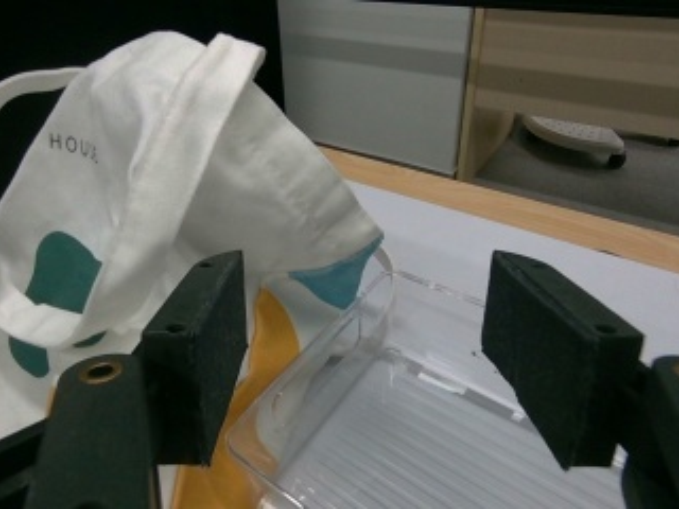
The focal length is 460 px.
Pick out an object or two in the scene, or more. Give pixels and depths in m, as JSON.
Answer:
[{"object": "bag", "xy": [141, 181], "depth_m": 0.197}]

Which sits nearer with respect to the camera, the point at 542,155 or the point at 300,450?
the point at 300,450

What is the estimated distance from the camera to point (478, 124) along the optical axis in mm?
1600

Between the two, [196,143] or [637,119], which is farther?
[637,119]

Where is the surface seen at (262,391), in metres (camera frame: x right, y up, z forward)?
(-0.042, -0.073, 0.245)

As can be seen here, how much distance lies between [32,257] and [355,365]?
0.223 m

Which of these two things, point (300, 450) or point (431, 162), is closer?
point (300, 450)

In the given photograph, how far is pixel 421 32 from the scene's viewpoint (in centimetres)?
142.6

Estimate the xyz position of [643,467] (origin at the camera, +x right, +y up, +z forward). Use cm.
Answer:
(4.3, -3.0, 6.6)

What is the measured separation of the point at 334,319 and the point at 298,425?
0.074 m

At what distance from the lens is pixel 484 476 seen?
0.271 m

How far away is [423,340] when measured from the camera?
1.167ft

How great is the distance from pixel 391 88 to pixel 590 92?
0.605m

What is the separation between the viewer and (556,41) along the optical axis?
1.280m

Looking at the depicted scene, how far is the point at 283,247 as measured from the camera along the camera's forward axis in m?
0.231

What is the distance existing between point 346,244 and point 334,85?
5.143ft

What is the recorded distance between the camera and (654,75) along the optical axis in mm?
1201

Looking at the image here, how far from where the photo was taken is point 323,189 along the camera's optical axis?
22.1cm
